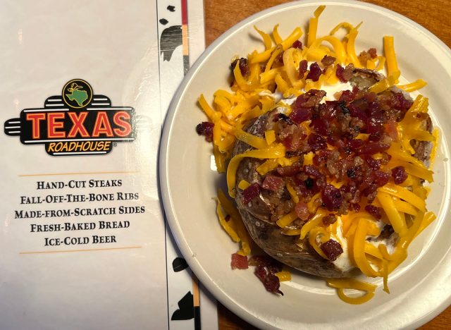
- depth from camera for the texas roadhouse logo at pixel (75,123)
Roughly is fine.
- 14 in.
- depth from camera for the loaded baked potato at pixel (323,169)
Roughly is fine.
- 11 in.
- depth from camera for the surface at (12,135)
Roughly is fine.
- 14 in.
